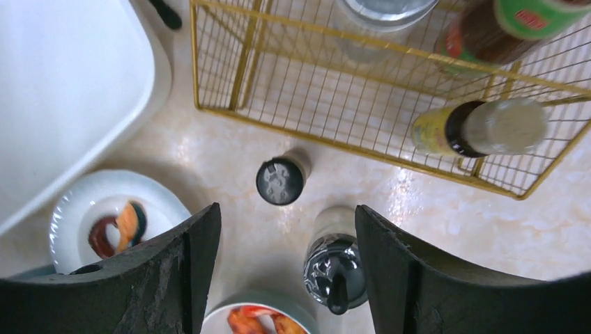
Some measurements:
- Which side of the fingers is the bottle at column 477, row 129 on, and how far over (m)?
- right by 0.101 m
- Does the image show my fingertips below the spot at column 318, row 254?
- no
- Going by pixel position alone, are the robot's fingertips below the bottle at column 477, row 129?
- yes
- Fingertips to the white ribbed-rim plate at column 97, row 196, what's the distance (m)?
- 0.321 m
